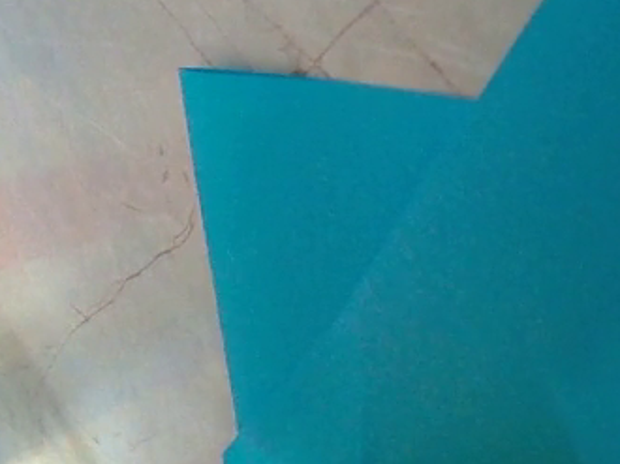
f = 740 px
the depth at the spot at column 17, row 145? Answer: Maybe 0.155 m.
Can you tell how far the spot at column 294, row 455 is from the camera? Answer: About 0.097 m from the camera.
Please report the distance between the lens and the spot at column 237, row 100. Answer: Maybe 0.085 m.
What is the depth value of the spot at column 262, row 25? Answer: Close to 0.081 m.
